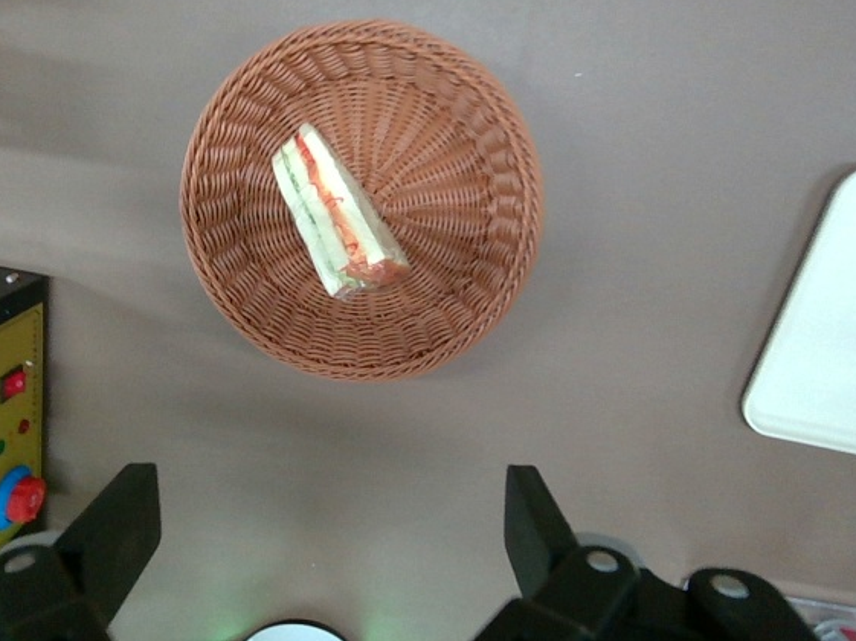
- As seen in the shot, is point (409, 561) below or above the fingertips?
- below
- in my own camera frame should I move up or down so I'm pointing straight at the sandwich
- up
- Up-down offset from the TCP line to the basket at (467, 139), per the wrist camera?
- up: 0.117 meters
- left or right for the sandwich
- left
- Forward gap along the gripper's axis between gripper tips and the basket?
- 0.362 meters
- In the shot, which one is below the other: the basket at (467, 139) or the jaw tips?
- the jaw tips
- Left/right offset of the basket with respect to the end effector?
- right: 0.088 meters
